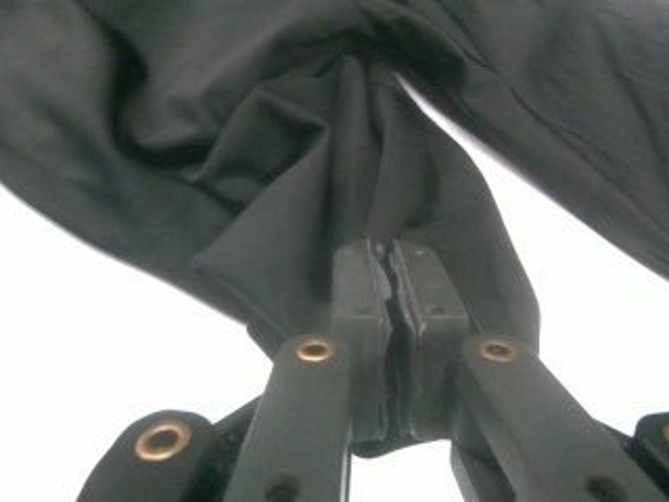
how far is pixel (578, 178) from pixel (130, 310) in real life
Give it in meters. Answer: Somewhere around 0.186 meters.
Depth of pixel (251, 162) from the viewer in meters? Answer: About 0.169 meters from the camera.
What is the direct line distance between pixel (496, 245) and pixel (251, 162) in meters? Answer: They're about 0.098 meters apart.
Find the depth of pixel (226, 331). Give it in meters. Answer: The camera is 0.139 meters from pixel (226, 331).
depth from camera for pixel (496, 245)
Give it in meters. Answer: I'd estimate 0.173 meters.
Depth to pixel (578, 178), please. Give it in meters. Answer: 0.197 meters, roughly.
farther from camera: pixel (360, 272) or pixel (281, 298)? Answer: pixel (281, 298)
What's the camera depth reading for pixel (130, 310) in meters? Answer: Pixel (130, 310) sits about 0.144 meters away.
